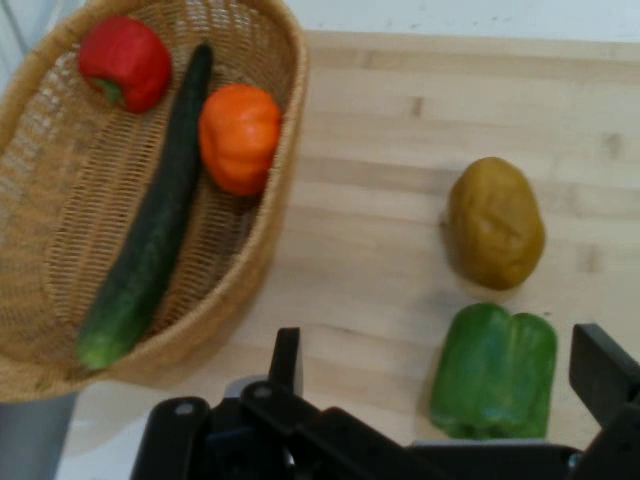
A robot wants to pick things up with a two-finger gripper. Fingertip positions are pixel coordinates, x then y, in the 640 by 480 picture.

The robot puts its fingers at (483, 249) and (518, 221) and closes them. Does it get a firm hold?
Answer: No

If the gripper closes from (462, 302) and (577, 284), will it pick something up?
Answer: No

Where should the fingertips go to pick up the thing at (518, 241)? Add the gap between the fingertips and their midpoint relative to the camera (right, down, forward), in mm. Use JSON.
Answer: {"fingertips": [[439, 243], [552, 215]], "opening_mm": 78, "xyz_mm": [121, -7, 419]}

